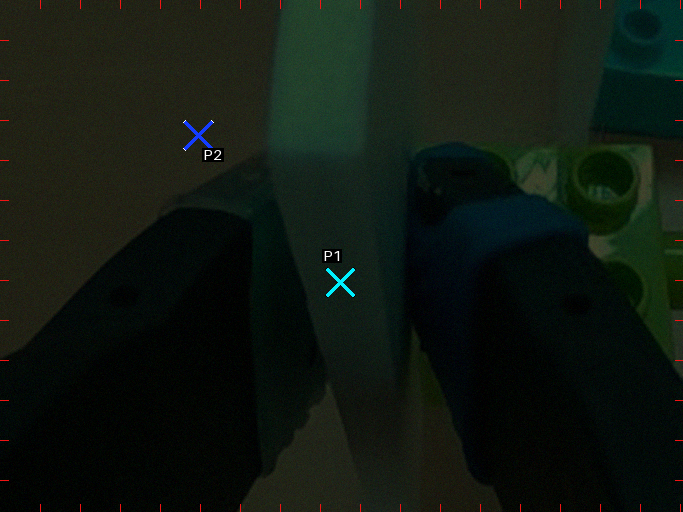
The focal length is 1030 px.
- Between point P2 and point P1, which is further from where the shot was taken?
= point P2
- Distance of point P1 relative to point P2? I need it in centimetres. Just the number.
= 13.5
